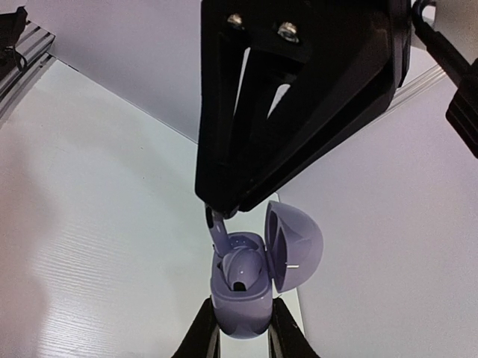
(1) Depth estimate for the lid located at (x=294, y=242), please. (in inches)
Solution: 3.3
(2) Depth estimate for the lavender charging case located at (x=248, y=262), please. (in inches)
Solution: 3.2
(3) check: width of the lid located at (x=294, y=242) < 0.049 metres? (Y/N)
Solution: Y
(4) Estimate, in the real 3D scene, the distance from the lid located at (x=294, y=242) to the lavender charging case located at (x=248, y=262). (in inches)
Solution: 0.7
